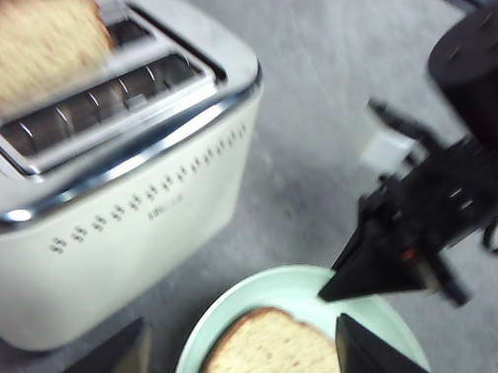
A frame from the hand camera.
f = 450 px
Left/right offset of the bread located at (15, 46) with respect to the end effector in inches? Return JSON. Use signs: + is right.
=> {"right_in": -5.6}
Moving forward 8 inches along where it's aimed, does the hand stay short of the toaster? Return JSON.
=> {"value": false}
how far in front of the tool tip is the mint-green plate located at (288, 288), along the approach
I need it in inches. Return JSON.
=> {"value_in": 8.5}
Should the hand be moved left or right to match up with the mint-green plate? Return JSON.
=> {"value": "right"}
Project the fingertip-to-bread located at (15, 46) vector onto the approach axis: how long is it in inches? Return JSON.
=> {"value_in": 7.7}
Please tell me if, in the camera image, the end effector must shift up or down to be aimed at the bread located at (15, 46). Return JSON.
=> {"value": "up"}
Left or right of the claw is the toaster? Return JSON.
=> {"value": "left"}
